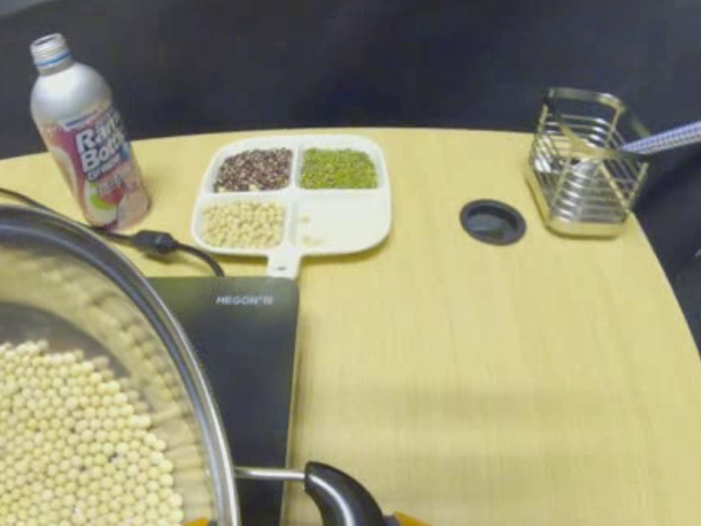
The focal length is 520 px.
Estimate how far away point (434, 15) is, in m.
0.451
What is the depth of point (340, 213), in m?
0.391
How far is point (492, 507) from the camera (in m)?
0.250
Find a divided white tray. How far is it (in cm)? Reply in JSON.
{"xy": [340, 218], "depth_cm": 38.8}
